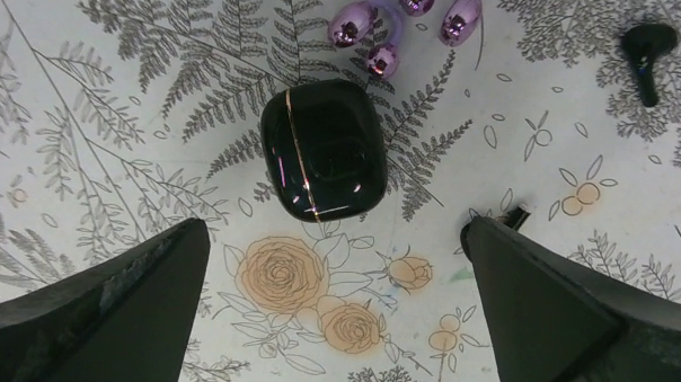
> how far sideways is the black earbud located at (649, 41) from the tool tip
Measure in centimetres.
right 11.0 centimetres
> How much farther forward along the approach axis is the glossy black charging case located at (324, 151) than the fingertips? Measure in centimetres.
3.6 centimetres
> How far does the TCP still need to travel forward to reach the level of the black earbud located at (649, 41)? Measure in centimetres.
6.2 centimetres
